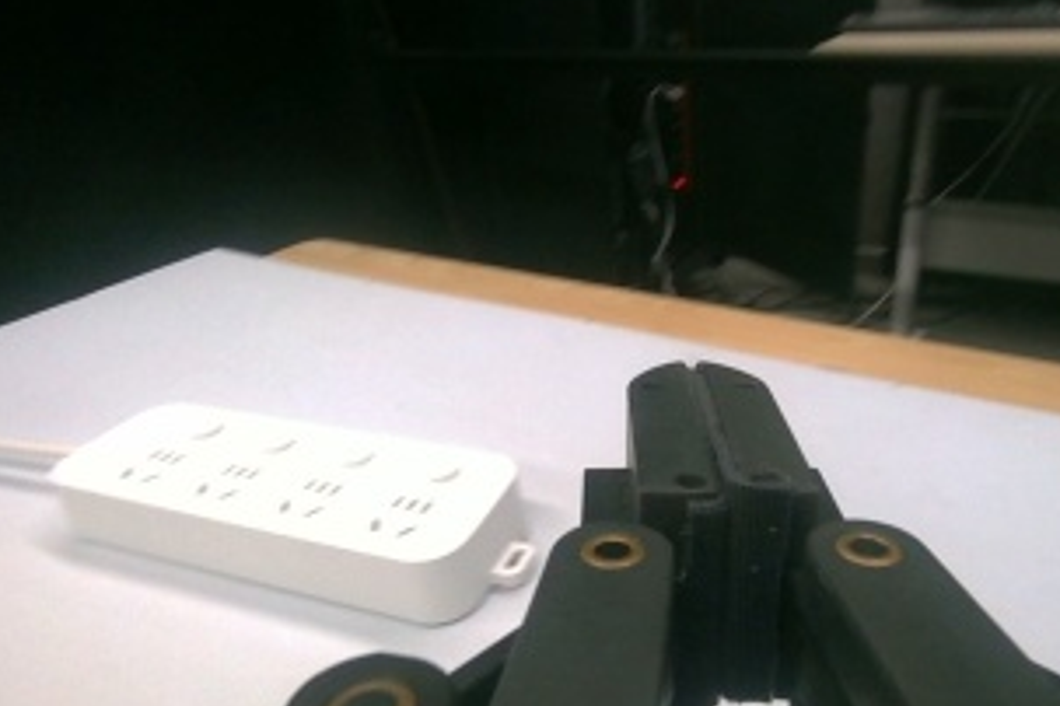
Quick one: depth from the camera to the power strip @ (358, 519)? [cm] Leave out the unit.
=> 29.3
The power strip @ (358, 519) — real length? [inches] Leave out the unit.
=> 8.4
